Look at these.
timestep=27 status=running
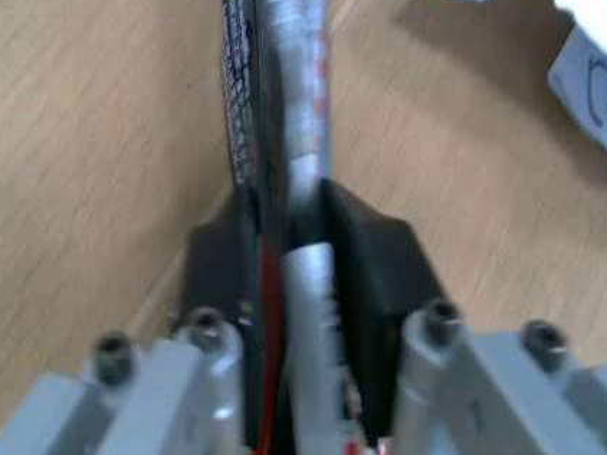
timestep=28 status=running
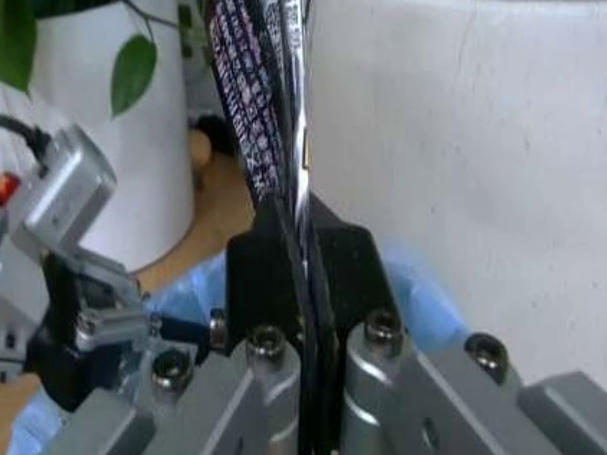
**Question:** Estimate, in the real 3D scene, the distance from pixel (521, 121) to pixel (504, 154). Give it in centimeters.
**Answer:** That's roughly 2.0 centimetres.

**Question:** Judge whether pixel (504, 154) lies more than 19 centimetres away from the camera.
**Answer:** Yes

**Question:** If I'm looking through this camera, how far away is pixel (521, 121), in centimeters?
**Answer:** Close to 31.6 centimetres.

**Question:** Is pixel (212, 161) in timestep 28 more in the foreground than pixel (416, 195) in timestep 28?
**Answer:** No

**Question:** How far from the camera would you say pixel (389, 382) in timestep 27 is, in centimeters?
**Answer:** It's roughly 9.8 centimetres from the lens.

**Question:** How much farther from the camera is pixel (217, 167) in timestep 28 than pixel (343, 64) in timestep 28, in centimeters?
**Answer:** 86.2 centimetres behind.

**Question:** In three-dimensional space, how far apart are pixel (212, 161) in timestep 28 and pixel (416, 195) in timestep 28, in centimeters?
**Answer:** approx 95.6 centimetres

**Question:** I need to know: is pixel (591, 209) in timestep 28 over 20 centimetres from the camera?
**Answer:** Yes

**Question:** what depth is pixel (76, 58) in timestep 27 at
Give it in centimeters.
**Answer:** It's roughly 16.2 centimetres from the lens.

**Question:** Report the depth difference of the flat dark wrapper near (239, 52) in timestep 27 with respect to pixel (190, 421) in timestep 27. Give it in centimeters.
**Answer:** It's 5.9 centimetres farther away.

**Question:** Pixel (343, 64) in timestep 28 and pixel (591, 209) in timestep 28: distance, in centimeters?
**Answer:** I'd say 18.7 centimetres.

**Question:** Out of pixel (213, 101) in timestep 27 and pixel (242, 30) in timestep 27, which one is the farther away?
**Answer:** Pixel (213, 101) in timestep 27 is deeper.

